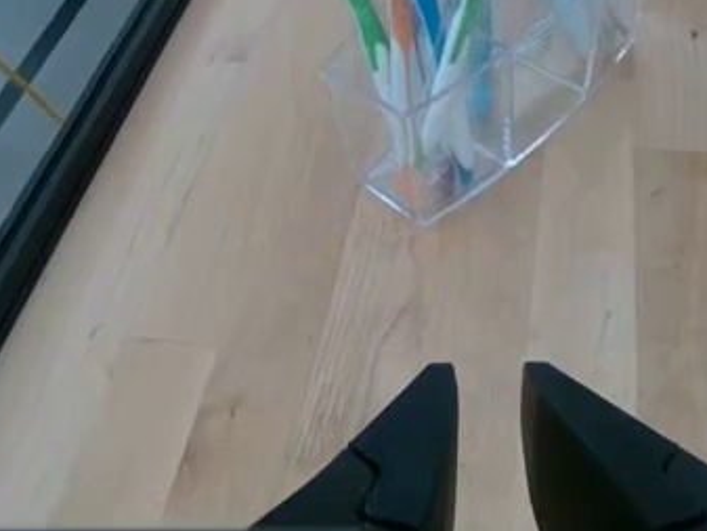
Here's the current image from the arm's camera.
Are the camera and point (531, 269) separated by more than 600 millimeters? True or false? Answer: False.
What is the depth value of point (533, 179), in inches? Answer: Close to 13.5 inches.
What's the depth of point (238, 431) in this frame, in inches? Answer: It's 11.7 inches away.
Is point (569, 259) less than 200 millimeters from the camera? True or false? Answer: False.
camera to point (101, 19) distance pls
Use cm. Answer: Roughly 200.7 centimeters from the viewpoint.
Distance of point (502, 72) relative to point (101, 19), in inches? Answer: roughly 77.6 inches
